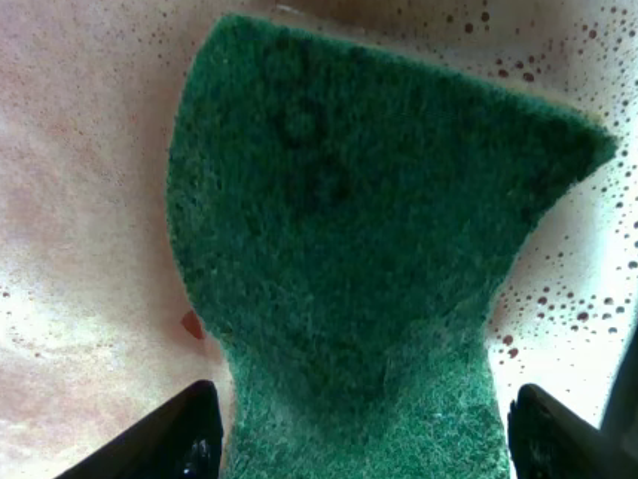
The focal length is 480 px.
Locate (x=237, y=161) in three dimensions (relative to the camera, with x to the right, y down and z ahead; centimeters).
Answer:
(-1.3, -1.3, 8.1)

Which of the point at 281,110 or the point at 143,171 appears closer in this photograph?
the point at 281,110

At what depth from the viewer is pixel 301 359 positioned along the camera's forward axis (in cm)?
8.8

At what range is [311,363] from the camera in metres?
0.087

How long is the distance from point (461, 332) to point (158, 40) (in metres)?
0.077

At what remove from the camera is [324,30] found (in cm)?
8.6

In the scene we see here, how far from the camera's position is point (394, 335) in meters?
0.085

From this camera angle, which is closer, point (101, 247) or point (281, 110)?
point (281, 110)

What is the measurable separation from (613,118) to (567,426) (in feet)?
0.189

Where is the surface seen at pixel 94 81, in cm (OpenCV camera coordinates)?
(-4.1, -2.9, 9.3)

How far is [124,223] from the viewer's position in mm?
102

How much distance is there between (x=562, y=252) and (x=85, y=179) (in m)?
0.097

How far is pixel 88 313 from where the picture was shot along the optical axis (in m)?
0.108

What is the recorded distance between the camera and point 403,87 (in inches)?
2.89

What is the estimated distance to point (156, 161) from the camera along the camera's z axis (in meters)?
0.098

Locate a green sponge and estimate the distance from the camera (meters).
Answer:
[363,223], 0.080 meters

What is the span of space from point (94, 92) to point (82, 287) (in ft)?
0.132
